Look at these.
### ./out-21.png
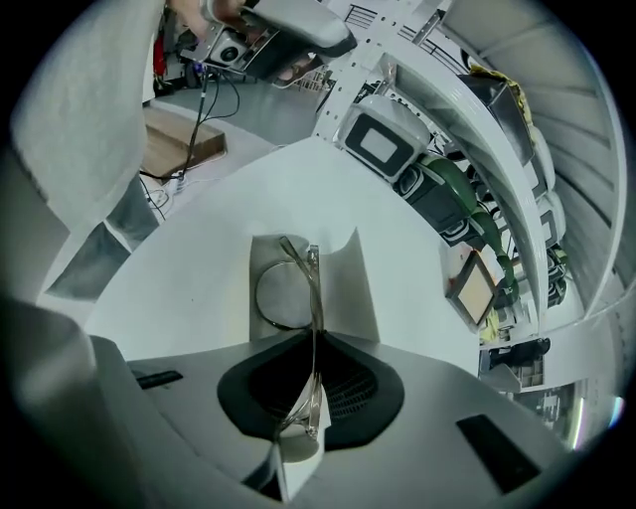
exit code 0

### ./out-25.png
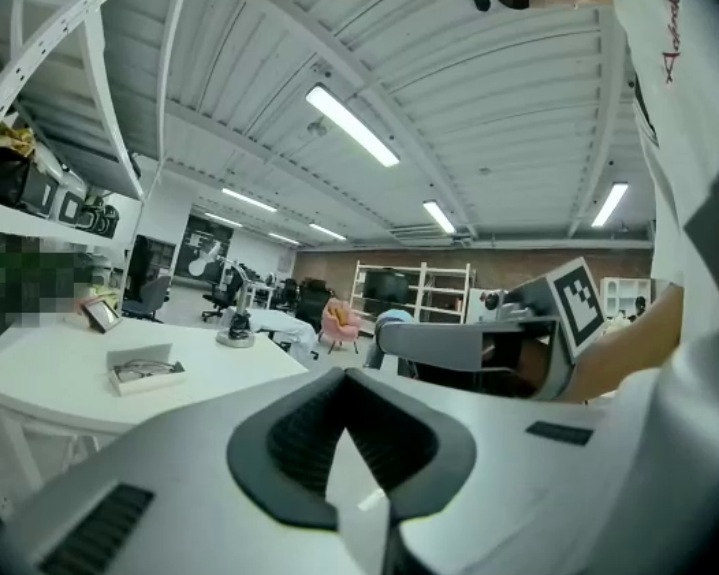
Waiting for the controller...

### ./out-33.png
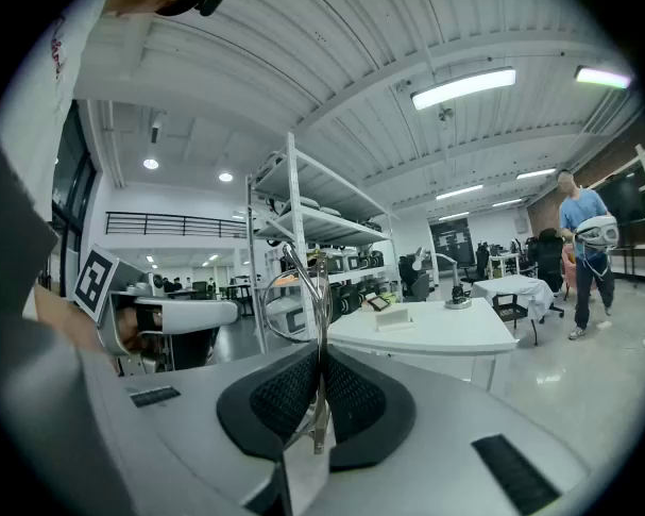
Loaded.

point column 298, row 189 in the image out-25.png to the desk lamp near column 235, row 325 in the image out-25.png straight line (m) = 3.654
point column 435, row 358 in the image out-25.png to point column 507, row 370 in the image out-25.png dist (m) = 0.053
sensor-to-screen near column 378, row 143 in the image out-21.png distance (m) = 0.451
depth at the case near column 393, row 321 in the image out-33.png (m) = 0.677
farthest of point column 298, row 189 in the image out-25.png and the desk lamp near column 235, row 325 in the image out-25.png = point column 298, row 189 in the image out-25.png
